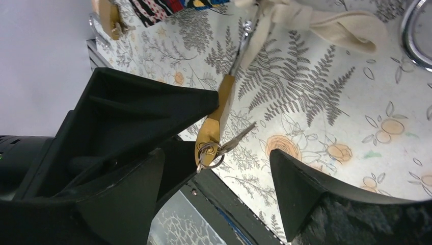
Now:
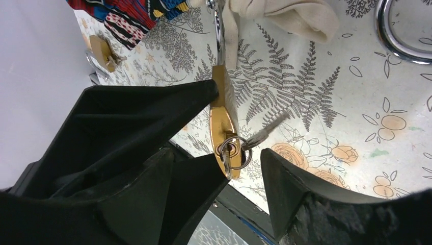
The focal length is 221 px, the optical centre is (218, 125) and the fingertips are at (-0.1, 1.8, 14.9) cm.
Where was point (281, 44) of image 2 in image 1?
[303, 37]
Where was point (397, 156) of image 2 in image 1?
[388, 159]
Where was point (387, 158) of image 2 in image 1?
[379, 161]
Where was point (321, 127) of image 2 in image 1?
[323, 124]
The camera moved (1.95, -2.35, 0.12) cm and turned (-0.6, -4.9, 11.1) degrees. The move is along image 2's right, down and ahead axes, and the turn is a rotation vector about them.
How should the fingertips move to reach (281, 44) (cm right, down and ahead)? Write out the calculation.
In image 1: (303, 37)
Lens distortion: small
Without the rotation = (303, 37) rotated by (0.6, 4.9, -11.1) degrees = (306, 14)
Shift in y = 14 - 44 = -30 px
Pixels from centre = 14 - 125 = -111 px
Depth = (focal length * move down - pixels from centre * move ahead) / shift = (221 * (-2.35) - (-111) * 0.12) / (-30) = (-519.35 - (-13.32)) / (-30) = -506.03 / (-30) = 16.9 cm
Right of the camera = (x - centre x) * depth / focal length = (281 - 218) * 16.9 / 221 = 4.8 cm
Down from the camera = (y - centre y) * depth / focal length = (44 - 125) * 16.9 / 221 = -6.2 cm
From the fingertips = (right, down, depth) - fingertips = (4.8, -6.2, 16.9) - (-0.1, 1.8, 14.9) = (4.9, -8.0, 2.0) cm
If I closed now, would that point be between the fingertips? no
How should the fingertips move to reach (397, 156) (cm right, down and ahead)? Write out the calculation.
In image 1: (388, 159)
Lens distortion: small
Without the rotation = (388, 159) rotated by (0.6, 4.9, -11.1) degrees = (424, 121)
Shift in y = 121 - 156 = -35 px
Pixels from centre = 121 - 125 = -4 px
Depth = (focal length * move down - pixels from centre * move ahead) / shift = (221 * (-2.35) - (-4) * 0.12) / (-35) = (-519.35 - (-0.48)) / (-35) = -518.87 / (-35) = 14.8 cm
Right of the camera ≈ 12.2 cm
Down from the camera ≈ 2.1 cm
From the fingertips = (right, down, depth) - fingertips = (12.2, 2.1, 14.8) - (-0.1, 1.8, 14.9) = (12.3, 0.3, -0.1) cm
If I closed now, would that point be between the fingertips? no
